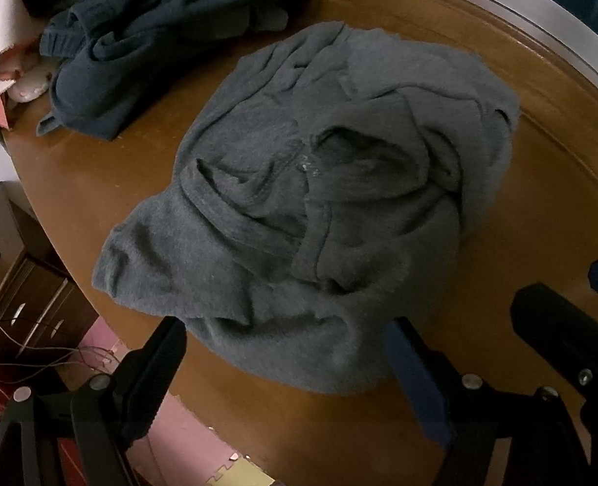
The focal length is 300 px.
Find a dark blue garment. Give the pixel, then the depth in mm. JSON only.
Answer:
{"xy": [177, 29], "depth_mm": 217}

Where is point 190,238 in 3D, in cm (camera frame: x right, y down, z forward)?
(-6.6, -0.3, 17.5)

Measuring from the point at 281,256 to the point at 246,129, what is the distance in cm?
10.7

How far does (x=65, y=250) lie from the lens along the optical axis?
0.667 ft

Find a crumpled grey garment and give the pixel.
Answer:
(308, 205)

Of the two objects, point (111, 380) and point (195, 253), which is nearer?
point (111, 380)

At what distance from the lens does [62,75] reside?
18.0 centimetres

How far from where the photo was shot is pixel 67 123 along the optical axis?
0.708 ft

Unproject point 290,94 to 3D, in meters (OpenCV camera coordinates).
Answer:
(-0.006, -0.120, 0.223)

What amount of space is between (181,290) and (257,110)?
147 mm

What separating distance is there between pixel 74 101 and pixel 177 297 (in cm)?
21.6

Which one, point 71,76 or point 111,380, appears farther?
point 71,76

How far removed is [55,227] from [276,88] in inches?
9.36

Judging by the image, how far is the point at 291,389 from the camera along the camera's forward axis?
0.159 m

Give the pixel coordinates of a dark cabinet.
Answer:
(15, 273)

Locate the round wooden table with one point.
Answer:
(553, 175)

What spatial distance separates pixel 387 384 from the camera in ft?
0.518

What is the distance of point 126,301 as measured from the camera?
0.548 feet

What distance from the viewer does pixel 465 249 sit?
0.632ft

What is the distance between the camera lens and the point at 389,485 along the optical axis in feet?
0.429

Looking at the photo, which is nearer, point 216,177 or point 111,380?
point 111,380
